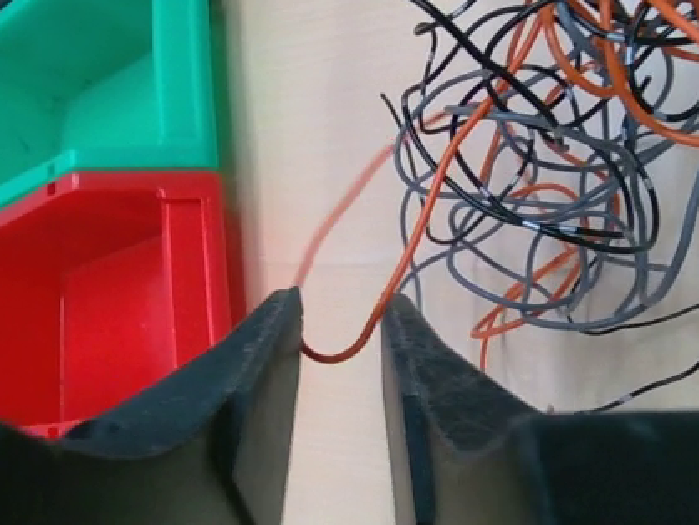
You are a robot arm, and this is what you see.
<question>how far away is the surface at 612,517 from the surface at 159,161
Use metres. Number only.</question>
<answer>0.306</answer>
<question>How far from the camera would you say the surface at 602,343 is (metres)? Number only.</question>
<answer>0.233</answer>
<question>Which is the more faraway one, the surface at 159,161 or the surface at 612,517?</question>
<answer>surface at 159,161</answer>
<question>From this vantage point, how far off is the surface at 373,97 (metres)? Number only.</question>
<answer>0.305</answer>
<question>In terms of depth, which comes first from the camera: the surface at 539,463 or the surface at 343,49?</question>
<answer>surface at 539,463</answer>
